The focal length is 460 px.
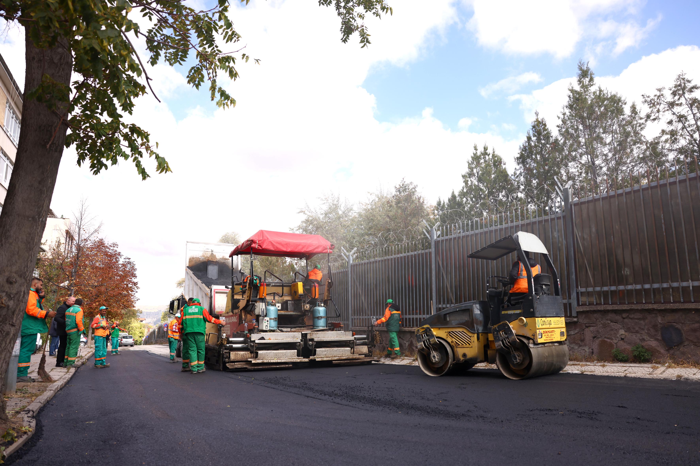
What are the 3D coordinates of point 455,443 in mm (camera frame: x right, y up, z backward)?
(845, -1684, -3715)

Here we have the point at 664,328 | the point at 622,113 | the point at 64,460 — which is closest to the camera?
the point at 64,460

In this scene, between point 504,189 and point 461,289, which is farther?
point 504,189

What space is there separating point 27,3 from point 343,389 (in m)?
5.74

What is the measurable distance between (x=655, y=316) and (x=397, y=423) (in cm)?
541

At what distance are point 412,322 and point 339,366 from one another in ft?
8.74

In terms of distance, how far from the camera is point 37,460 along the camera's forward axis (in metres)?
3.48

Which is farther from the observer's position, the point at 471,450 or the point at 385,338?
the point at 385,338

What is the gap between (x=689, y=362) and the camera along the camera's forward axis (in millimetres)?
7016

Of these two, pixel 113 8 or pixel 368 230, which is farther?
pixel 368 230

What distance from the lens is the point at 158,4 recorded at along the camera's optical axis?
5.52 m

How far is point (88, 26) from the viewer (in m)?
3.33

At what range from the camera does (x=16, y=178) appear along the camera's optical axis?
4.09 metres

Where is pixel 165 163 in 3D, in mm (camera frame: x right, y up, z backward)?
(-1995, 754, -5016)

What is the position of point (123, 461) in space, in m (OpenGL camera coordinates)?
(-1.68, -1.70, -3.44)

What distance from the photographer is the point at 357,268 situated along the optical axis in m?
15.2

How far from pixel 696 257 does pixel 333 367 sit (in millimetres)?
7290

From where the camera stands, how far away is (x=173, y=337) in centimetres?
1661

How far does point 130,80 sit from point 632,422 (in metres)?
5.69

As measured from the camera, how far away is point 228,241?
5634 cm

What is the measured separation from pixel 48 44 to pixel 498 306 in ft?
22.7

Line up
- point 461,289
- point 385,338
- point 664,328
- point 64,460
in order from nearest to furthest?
1. point 64,460
2. point 664,328
3. point 461,289
4. point 385,338

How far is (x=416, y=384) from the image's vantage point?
7102mm
